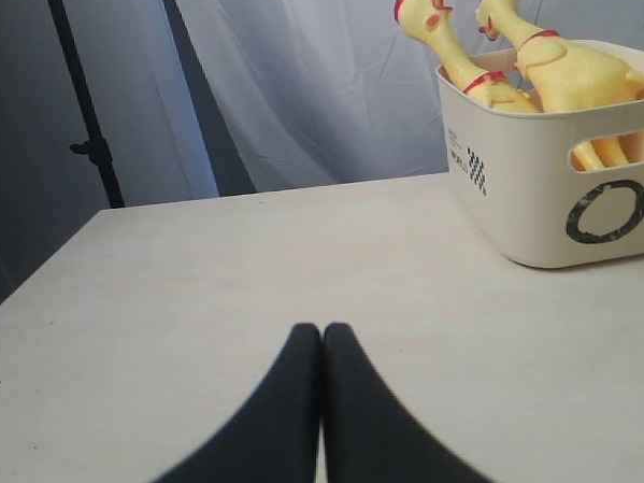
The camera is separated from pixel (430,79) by 0.774 meters.
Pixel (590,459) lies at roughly 0.307 meters from the camera.
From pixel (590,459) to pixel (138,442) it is 0.283 meters.
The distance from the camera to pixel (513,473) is 0.307 meters.
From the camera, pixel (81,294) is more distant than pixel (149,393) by 0.145 meters.
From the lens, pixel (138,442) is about 0.369 meters away.
